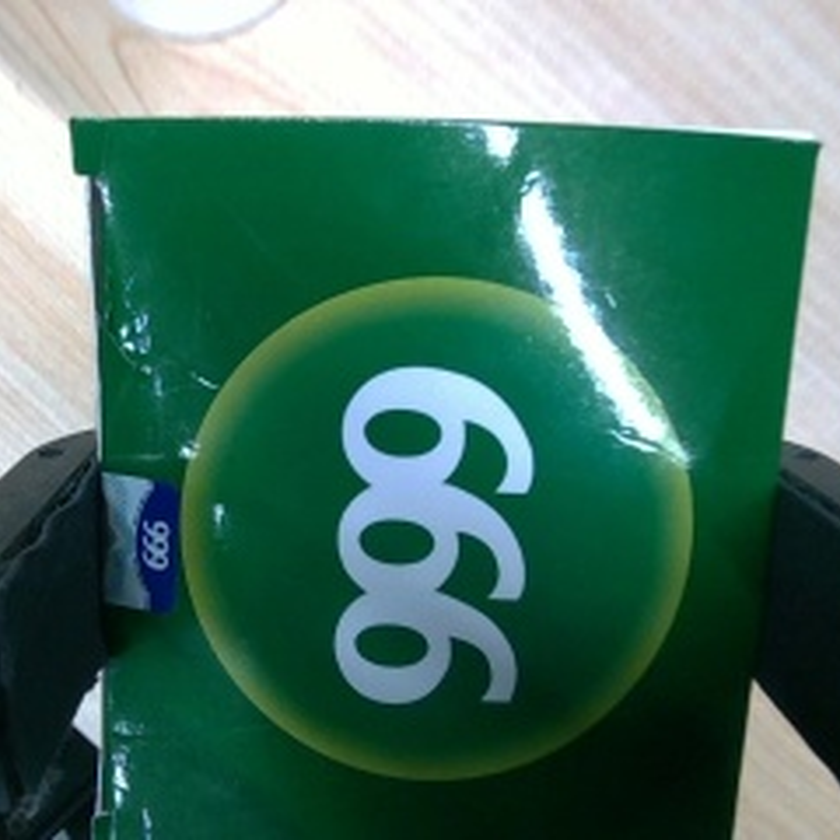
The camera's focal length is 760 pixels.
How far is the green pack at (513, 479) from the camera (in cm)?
8.3
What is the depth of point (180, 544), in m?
0.084
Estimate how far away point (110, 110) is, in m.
0.178
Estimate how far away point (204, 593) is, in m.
0.085
